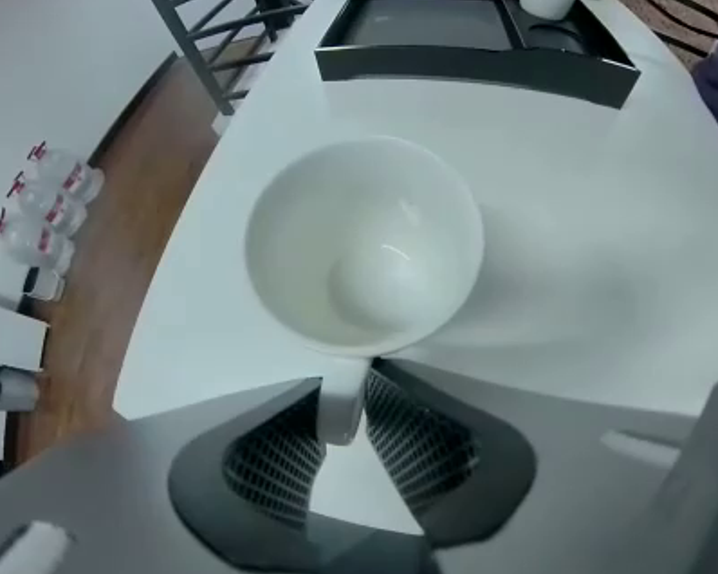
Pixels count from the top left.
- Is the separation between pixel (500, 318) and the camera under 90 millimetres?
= nope
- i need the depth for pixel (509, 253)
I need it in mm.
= 133
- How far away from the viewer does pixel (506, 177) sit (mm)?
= 146
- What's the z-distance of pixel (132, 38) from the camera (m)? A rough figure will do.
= 1.10
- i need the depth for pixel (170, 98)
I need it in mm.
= 1411
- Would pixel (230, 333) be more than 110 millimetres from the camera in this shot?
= yep
